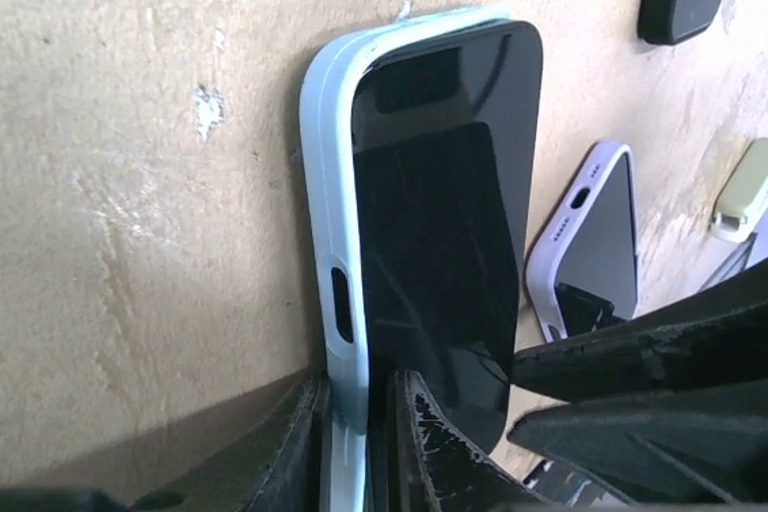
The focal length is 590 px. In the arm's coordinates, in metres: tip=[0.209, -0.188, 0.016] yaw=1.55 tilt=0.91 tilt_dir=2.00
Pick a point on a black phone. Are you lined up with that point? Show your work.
Black phone: pixel (443, 129)
Where the gripper would land if it went straight down: (363, 384)
Offset right in the picture ≈ 0.022 m
Offset up in the picture ≈ 0.060 m
Picture right, in the arm's axes = (cos(yaw), sin(yaw)) = (cos(1.55), sin(1.55)) = (0.021, 1.000)
Picture up, in the arm's axes = (-sin(yaw), cos(yaw)) = (-1.000, 0.021)
Move = offset right * picture right + offset up * picture up = 0.022 * (0.021, 1.000) + 0.060 * (-1.000, 0.021) = (-0.060, 0.023) m
Goal = tip + move = (0.209, -0.188) + (-0.060, 0.023) = (0.149, -0.165) m
Distance to move = sqrt((-0.060)^2 + 0.023^2) = 0.064 m
Lined up (within 0.02 m)? 0.064 >= 0.02, so no
